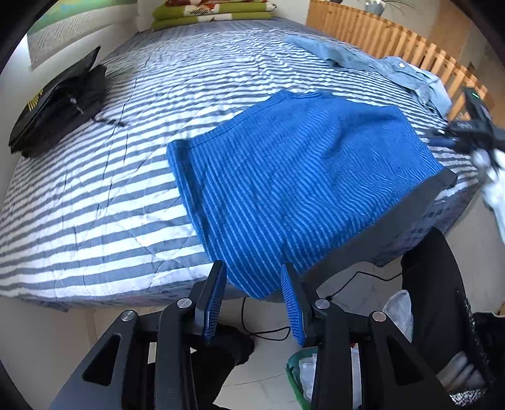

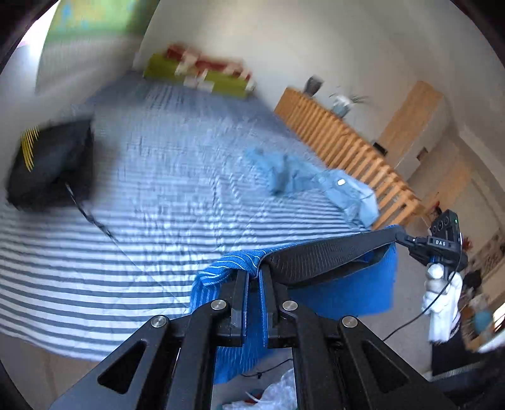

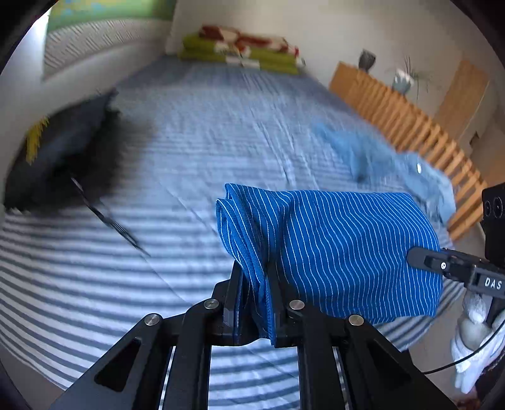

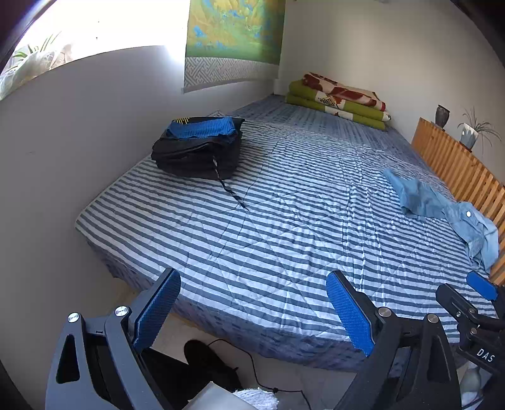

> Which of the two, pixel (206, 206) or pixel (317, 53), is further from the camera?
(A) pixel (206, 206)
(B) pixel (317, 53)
B
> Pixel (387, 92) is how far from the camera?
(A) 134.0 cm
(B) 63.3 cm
A
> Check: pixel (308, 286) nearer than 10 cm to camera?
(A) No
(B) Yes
A
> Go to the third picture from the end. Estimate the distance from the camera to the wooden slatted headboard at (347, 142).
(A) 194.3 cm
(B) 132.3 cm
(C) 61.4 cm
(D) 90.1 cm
D
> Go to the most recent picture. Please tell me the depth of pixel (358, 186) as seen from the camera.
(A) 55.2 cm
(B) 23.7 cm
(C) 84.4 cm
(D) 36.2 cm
A
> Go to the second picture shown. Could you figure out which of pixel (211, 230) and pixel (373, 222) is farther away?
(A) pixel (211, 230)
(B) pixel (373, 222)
B
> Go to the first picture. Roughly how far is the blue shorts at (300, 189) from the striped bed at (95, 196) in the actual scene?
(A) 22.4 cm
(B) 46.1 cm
A
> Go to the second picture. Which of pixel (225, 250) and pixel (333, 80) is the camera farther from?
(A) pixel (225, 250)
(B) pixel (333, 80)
B
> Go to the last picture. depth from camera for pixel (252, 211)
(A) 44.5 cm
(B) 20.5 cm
A
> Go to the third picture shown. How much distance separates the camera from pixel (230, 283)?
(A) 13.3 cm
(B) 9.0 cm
B
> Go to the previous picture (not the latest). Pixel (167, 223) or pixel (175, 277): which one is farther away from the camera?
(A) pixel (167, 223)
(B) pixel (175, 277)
A
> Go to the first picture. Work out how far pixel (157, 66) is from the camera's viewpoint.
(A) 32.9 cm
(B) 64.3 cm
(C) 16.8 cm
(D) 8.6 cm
A
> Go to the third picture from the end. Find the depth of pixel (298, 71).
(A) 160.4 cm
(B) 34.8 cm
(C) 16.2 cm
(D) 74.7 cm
A
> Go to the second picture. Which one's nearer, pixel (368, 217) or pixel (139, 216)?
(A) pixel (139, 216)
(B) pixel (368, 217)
A
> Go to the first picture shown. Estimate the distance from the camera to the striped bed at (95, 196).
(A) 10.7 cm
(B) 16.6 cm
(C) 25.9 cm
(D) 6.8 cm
B
